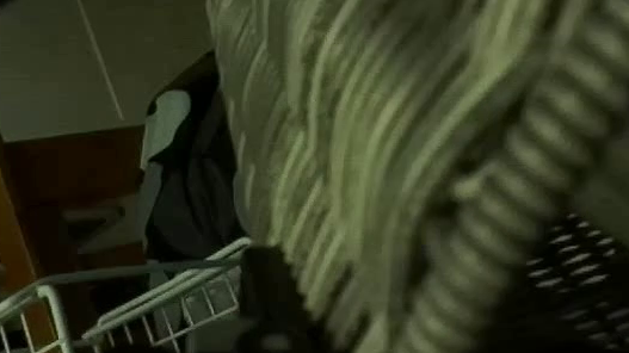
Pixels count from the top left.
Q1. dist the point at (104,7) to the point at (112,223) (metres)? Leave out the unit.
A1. 1.175

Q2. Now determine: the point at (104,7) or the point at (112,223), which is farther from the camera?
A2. point at (104,7)

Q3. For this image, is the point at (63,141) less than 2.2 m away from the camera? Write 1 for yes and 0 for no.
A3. 1

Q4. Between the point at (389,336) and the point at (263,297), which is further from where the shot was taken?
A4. point at (263,297)

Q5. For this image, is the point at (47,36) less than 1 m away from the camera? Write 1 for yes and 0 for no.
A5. 0

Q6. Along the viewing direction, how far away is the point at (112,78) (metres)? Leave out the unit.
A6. 2.014

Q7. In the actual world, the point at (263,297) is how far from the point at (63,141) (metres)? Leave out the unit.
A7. 0.866

